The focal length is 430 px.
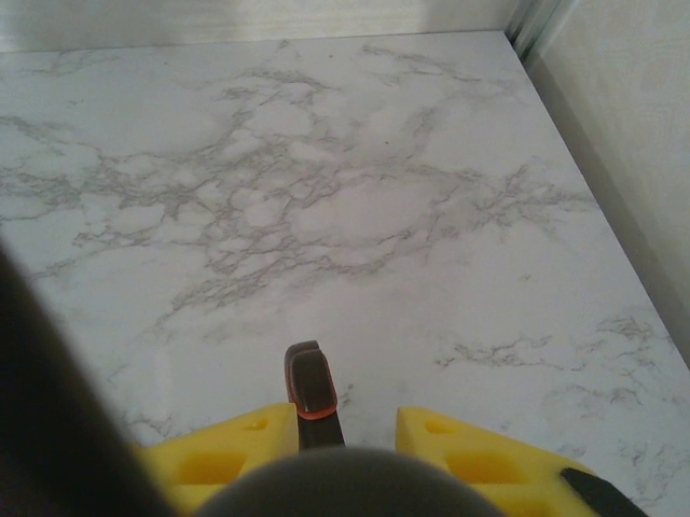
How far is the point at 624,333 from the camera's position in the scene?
0.337 m

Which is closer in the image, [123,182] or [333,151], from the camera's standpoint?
[123,182]

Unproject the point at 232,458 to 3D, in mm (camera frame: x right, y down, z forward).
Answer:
(-19, 32, 70)

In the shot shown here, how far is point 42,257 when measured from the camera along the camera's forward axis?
11.77 inches

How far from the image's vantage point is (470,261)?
0.346 meters

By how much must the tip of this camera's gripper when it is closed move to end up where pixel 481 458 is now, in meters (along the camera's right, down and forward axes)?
(0.022, -0.004, -0.023)

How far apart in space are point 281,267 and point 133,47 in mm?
264

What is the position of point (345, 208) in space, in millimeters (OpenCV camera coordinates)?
(1, -44, 351)

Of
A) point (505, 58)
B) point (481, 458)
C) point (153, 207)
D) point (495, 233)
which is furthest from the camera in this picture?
point (505, 58)

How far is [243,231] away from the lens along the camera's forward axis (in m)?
0.329

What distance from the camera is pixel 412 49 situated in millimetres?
444

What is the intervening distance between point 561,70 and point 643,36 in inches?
3.83

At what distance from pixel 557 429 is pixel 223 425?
0.293 m

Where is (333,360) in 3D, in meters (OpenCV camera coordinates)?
(-0.008, 0.069, 0.297)

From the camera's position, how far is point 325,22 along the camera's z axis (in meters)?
0.417

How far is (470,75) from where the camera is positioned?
0.439 m

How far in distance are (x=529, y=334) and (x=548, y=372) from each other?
0.030 m

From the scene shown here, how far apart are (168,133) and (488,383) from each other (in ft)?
1.068

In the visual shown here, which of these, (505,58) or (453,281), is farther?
(505,58)

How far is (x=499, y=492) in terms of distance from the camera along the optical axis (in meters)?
0.057

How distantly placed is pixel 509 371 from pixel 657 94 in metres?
0.265

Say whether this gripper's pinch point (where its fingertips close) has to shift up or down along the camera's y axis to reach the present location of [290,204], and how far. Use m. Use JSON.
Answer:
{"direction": "up", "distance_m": 0.083}

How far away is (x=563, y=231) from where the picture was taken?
0.372 metres

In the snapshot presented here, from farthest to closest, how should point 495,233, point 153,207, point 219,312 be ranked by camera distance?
point 495,233 > point 153,207 > point 219,312

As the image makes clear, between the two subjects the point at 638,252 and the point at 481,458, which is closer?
the point at 481,458

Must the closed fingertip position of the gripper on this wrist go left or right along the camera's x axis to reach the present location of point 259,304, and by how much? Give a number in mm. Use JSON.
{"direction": "left", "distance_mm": 62}

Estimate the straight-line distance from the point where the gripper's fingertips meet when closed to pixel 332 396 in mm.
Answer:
63
